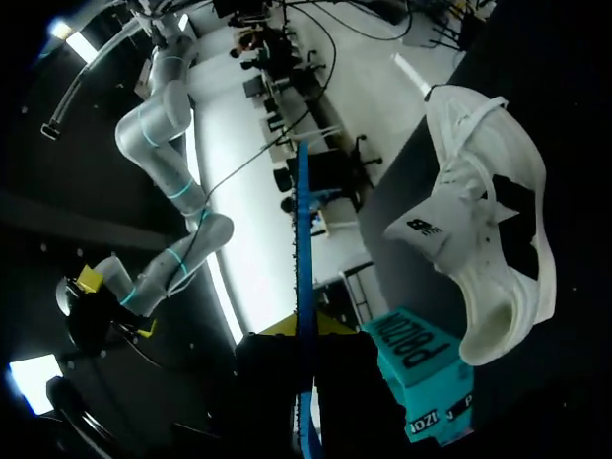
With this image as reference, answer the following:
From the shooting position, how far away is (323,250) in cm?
315.8

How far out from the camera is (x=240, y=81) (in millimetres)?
3743

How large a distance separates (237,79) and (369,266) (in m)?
4.811

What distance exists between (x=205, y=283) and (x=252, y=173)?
77.76 inches

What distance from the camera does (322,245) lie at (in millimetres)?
3168

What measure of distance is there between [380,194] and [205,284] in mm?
3141

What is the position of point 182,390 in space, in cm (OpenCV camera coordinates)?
(-167.5, 214.8, 178.6)

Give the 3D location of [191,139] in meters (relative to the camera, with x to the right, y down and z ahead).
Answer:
(-2.212, -1.757, 3.321)

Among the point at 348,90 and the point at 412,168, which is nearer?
the point at 412,168

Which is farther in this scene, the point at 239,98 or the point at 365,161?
the point at 239,98

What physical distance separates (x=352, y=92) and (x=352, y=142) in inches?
30.21

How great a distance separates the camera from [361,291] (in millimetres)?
3074

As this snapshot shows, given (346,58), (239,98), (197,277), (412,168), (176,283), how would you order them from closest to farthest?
(412,168), (176,283), (346,58), (197,277), (239,98)

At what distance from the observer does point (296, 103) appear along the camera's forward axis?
137.94 inches

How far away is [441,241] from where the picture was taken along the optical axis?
0.118m

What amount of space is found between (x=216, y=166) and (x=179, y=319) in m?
2.716

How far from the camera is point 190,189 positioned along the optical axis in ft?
1.676

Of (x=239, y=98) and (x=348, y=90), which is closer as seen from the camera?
(x=348, y=90)

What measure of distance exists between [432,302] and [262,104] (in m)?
4.312

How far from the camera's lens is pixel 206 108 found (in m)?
3.722

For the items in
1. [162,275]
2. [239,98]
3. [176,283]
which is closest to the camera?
[162,275]

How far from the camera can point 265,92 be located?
138.00 inches

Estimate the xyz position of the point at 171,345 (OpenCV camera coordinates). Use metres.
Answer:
(-1.886, 1.600, 2.129)
